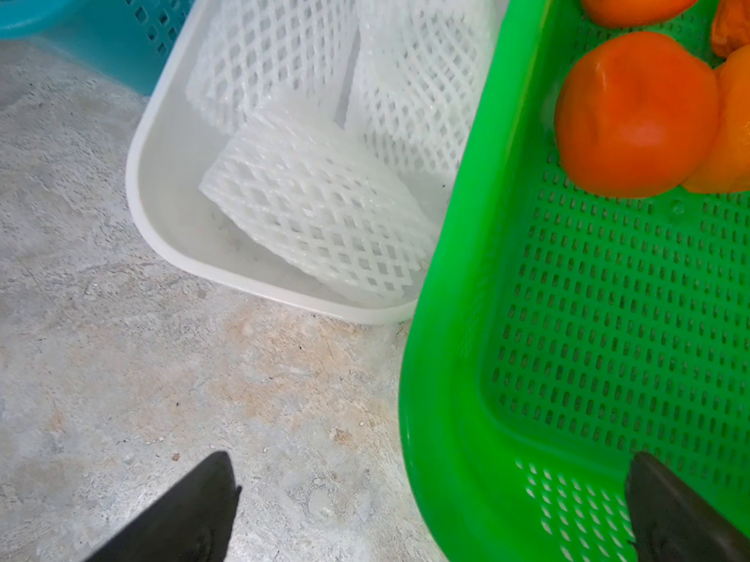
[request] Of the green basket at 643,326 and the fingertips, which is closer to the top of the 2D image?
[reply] The green basket at 643,326
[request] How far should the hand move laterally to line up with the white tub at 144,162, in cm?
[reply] 12.8 cm left
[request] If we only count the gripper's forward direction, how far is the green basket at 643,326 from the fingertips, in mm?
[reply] 125 mm
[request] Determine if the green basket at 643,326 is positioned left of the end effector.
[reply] No
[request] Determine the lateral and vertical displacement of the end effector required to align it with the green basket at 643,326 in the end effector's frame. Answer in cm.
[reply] 12.6 cm right, 5.7 cm down
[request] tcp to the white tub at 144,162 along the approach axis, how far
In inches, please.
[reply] 4.4 in
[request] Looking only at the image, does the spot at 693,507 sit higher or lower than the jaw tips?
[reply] Lower
